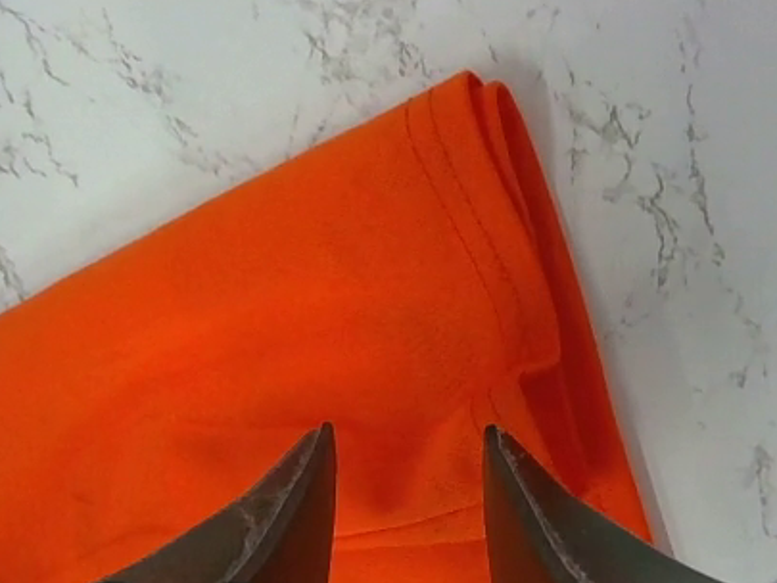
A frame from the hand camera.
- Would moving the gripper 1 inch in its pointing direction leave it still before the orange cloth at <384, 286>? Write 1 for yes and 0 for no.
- 1
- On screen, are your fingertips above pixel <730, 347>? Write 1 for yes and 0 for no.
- 0
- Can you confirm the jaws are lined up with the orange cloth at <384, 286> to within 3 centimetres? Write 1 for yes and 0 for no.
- 1
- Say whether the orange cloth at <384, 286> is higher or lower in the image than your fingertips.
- higher
